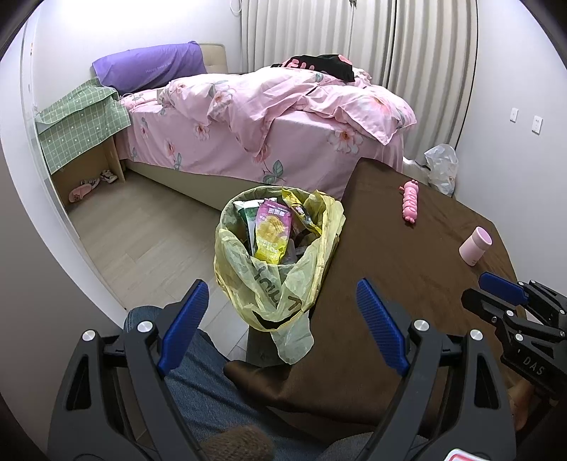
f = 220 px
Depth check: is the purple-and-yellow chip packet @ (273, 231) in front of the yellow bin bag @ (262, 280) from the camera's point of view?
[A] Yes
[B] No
[B] No
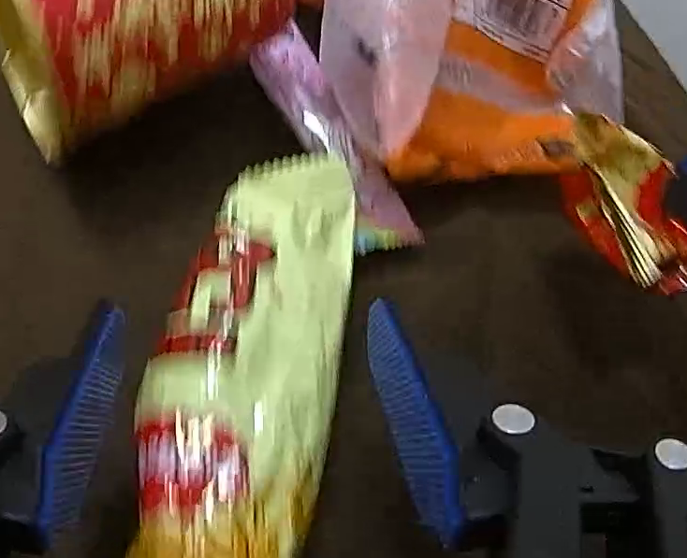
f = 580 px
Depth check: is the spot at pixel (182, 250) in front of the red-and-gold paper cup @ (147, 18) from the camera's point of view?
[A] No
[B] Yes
[A] No
